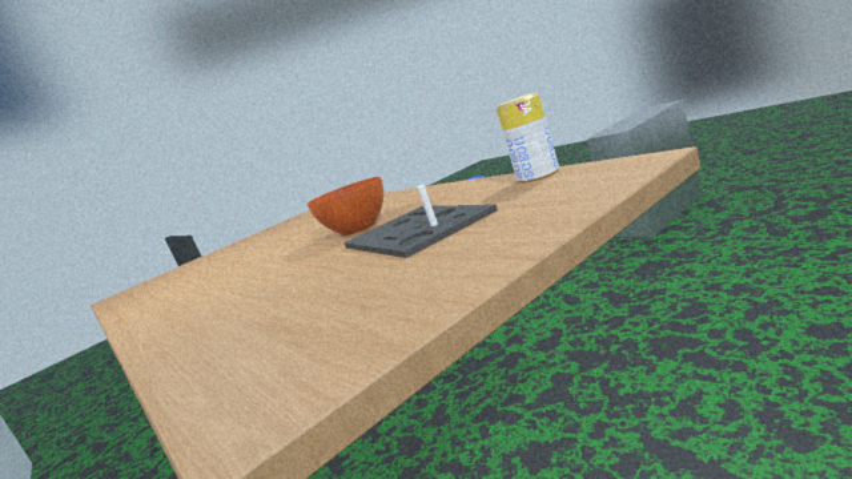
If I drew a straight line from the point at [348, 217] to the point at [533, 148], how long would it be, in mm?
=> About 307 millimeters
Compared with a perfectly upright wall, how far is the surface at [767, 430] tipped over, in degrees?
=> About 90 deg
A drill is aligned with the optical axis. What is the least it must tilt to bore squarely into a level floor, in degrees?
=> About 76 deg
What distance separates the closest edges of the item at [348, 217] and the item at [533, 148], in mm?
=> About 216 millimeters
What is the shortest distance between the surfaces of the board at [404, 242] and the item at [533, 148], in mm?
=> About 111 millimeters
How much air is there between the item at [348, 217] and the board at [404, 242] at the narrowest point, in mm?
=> About 46 millimeters
